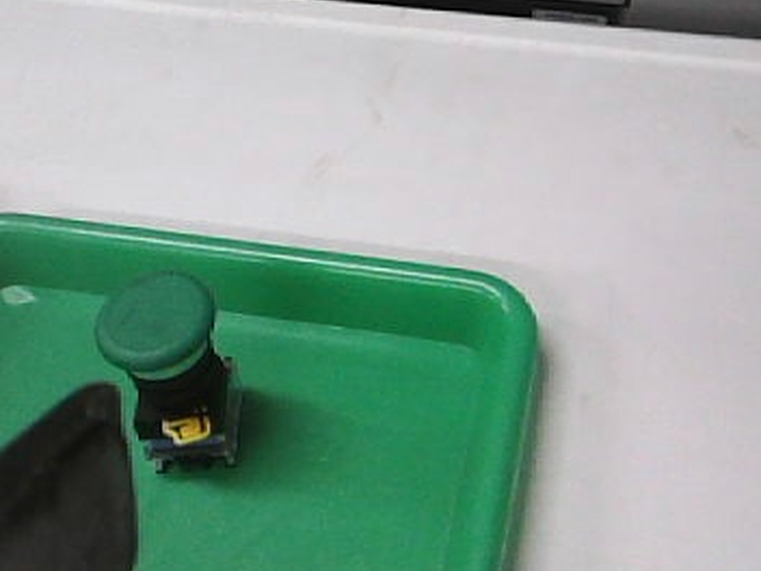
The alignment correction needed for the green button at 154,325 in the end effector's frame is 9.8 cm left and 10.0 cm down.
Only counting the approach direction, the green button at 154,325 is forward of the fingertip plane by 20.5 cm.
